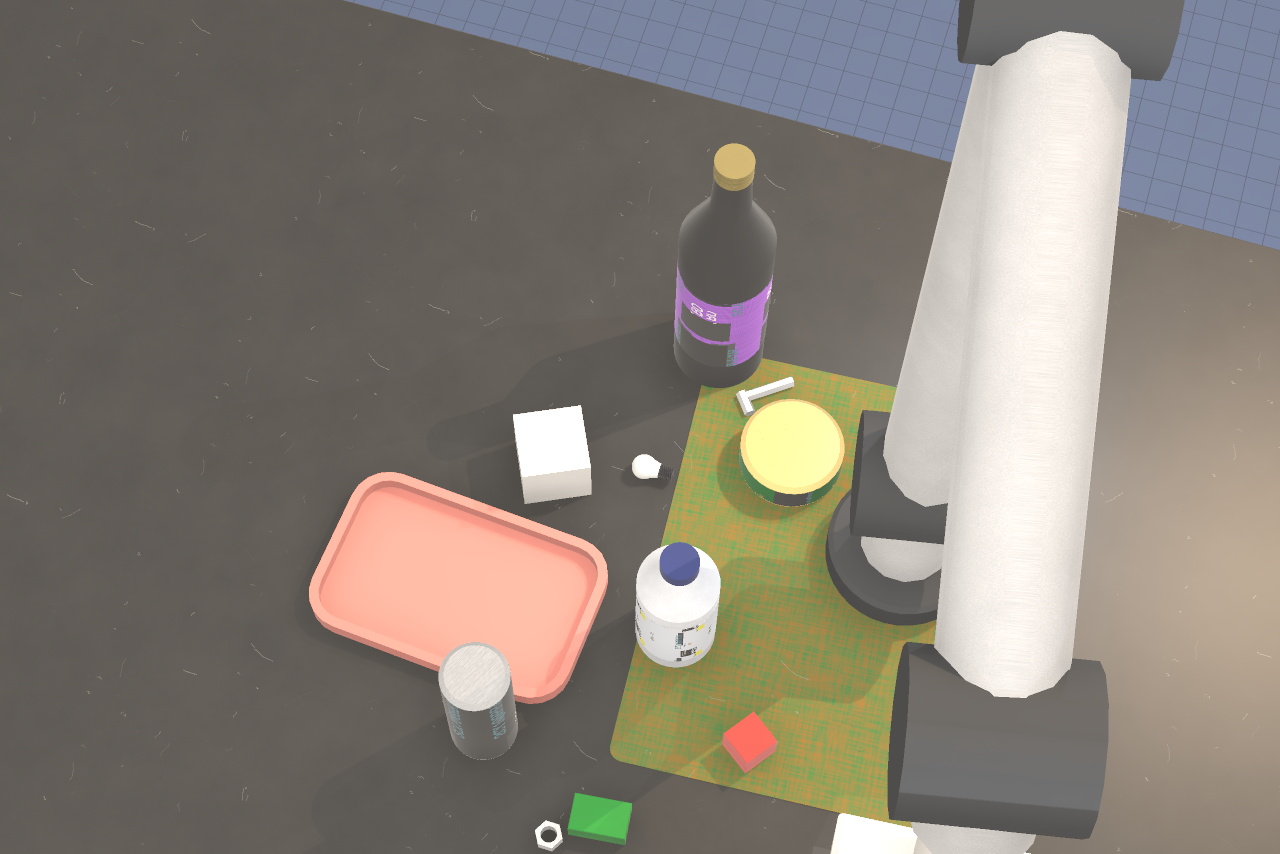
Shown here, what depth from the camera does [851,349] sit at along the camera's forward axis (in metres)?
1.894

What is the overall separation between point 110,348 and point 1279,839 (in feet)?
3.381

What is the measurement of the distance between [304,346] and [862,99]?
1.072m

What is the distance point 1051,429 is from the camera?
1.128 m

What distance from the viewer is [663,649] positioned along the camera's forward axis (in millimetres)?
1739

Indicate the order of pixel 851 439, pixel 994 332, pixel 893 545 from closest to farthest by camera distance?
1. pixel 994 332
2. pixel 893 545
3. pixel 851 439

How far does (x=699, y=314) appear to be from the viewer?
1.768 m

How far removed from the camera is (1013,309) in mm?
1127

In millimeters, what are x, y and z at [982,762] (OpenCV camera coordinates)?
(174, 170, 1132)

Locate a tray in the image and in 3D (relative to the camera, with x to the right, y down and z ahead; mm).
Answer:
(458, 582), at (-146, 125, 1800)

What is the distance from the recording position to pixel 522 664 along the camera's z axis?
1771 mm

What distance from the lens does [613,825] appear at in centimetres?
170.1

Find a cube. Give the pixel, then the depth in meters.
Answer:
(552, 454), 1.790 meters

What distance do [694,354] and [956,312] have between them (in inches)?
18.61

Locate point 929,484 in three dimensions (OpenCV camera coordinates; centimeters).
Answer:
(20.7, 4.1, 159.8)

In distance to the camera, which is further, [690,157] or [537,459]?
[690,157]

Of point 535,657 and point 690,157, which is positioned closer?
point 535,657

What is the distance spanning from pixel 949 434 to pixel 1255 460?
1.459 feet

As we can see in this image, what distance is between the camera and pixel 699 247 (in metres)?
1.698
